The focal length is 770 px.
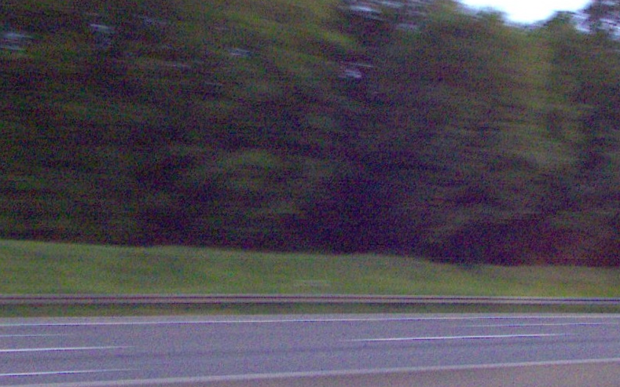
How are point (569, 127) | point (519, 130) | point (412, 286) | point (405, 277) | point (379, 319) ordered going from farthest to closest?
1. point (569, 127)
2. point (519, 130)
3. point (405, 277)
4. point (412, 286)
5. point (379, 319)

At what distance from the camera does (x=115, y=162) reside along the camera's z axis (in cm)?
3970

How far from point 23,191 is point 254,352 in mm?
27957

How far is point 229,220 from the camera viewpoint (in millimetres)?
43376

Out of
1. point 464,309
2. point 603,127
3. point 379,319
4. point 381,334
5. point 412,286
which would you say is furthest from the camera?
point 603,127

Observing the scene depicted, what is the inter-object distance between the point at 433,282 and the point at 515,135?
8567 mm

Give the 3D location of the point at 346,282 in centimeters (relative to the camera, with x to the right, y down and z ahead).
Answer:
(170, 385, 3470)

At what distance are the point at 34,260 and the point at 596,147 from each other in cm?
3567

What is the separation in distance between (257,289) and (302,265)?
4.54 m

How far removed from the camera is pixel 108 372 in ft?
39.1

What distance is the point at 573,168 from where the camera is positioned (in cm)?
4571

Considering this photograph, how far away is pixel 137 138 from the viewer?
44303mm

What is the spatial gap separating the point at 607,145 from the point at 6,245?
37.6m

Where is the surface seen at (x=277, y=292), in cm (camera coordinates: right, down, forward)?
(-125, 392, 3198)

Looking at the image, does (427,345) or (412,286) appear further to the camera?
(412,286)

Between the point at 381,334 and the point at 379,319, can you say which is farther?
the point at 379,319

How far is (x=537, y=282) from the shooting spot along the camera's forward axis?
40064 mm

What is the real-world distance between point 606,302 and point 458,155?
10048 millimetres

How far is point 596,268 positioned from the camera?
4411cm

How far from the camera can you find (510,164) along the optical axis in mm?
42205

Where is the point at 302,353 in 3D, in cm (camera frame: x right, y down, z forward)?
(-13, 296, 1479)

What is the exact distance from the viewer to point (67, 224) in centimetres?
3780

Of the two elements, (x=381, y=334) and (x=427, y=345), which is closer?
(x=427, y=345)
